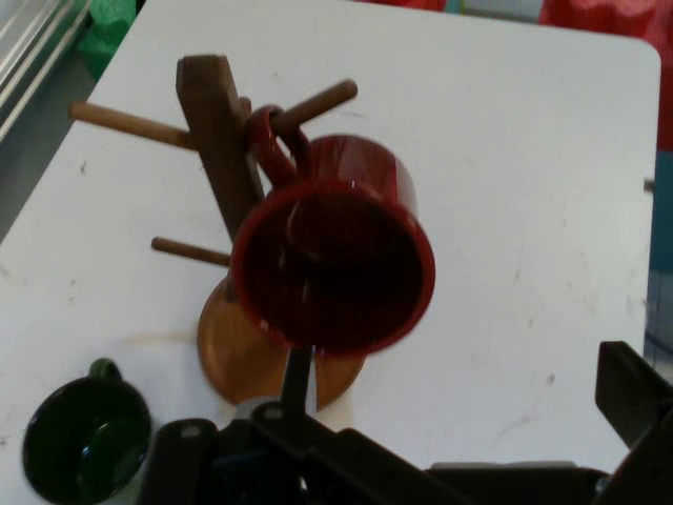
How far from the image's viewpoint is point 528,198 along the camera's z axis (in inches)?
24.30

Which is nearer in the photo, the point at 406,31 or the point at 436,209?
the point at 436,209

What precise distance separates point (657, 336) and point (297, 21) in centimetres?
78.8

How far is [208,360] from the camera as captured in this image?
0.534 m

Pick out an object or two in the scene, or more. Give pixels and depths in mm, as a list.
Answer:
- red mug [334,268]: 394 mm
- green mug [87,440]: 514 mm

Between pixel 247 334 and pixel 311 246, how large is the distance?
18.6cm

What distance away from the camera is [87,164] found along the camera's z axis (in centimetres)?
67.5

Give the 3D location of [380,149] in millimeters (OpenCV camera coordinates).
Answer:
(23, -54, 338)

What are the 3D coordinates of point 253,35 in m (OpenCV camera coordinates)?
(-0.099, -0.257, 0.758)

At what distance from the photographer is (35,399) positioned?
54.7cm

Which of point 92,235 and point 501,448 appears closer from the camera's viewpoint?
point 501,448

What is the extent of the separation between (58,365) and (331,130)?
34.8 cm

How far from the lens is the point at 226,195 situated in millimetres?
338

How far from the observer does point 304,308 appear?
365 mm

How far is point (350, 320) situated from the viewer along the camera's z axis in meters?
0.358

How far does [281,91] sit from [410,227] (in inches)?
18.15

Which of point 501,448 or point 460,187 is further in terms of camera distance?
point 460,187

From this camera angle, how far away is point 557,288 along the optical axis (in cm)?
56.8
